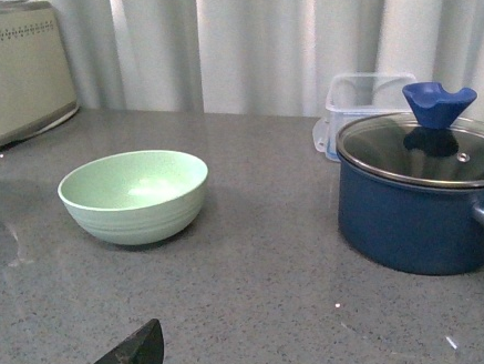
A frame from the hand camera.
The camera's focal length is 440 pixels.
How far does the green bowl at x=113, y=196 sit to either side of the jaws?
=> Left 203 millimetres.
What's the remaining forward stroke to the green bowl?
=> 338 millimetres.
